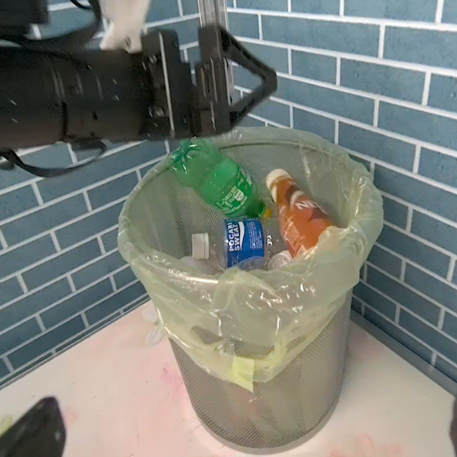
Prompt: Look at the bin at (257, 327). Is the green bottle at (206, 169) closer to the camera than that, or farther?
Response: Farther.

Prompt: With the brown bottle at (303, 221) as the goal, is the required motion of the green bottle at (206, 169) to the left or to the right in the image?
Response: Right.

Prompt: Toward the brown bottle at (303, 221), how far does the bin at (257, 327) need to go in each camera direction: left/right, up/down, forward/back?
Response: Right by 0.052 metres; up by 0.065 metres; forward by 0.132 metres.

Prompt: Suppose the fingers open to 0.04 metres. Is the green bottle at (206, 169) too wide to slip between them? Yes or no?
Response: Yes.

